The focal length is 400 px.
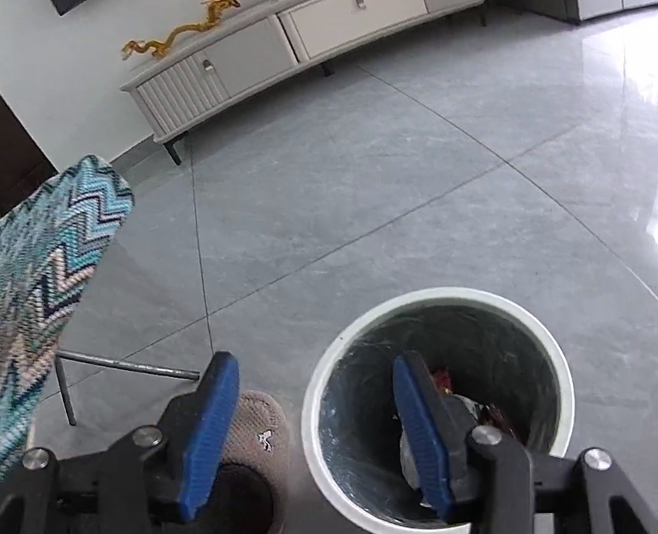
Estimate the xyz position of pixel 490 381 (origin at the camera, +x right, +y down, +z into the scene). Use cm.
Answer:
(18.4, 13.0, 40.8)

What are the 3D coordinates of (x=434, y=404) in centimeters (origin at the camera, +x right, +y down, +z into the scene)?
(2.6, 3.4, 9.0)

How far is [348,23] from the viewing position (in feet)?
4.30

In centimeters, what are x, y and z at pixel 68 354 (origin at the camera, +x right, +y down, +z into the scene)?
(-47.4, 16.3, 59.2)

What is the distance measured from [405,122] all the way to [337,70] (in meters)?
0.61

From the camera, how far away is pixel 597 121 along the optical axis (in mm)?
832

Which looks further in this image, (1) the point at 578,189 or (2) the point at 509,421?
(1) the point at 578,189

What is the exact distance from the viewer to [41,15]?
3.437ft

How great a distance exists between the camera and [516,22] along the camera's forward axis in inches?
54.48

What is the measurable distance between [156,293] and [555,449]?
975 millimetres

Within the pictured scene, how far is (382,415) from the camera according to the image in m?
0.46

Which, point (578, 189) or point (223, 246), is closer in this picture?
point (578, 189)

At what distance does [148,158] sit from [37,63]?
28.62 inches

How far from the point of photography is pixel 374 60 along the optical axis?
148.1 centimetres

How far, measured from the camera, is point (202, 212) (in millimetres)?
1151

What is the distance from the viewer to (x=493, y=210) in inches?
30.45

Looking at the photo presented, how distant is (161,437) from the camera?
0.07 meters

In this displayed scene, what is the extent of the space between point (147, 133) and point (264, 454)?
5.158 ft

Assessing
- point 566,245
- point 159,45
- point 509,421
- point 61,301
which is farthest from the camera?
point 159,45

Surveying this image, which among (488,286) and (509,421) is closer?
(509,421)

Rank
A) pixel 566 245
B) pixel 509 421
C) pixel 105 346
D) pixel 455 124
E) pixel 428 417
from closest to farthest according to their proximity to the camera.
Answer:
pixel 428 417 < pixel 509 421 < pixel 566 245 < pixel 105 346 < pixel 455 124

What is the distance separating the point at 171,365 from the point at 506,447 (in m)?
0.84

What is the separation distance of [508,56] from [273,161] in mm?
948
